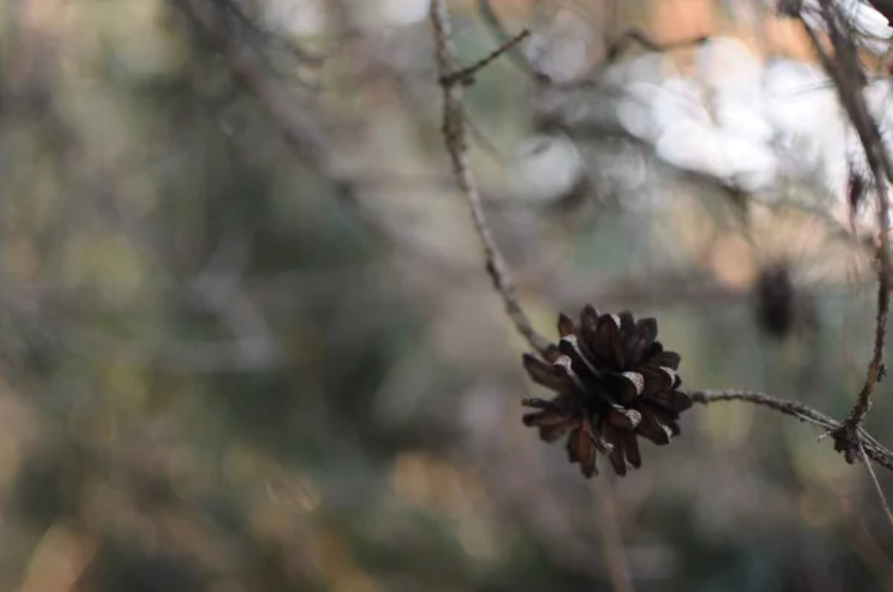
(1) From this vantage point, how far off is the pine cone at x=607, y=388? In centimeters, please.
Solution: 35.5 cm.
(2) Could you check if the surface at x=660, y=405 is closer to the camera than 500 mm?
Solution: Yes.
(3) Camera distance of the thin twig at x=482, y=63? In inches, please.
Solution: 14.5 in.
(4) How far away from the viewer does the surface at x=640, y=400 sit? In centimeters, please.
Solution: 34.5 cm.
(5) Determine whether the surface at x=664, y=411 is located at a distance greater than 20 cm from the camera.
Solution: Yes.
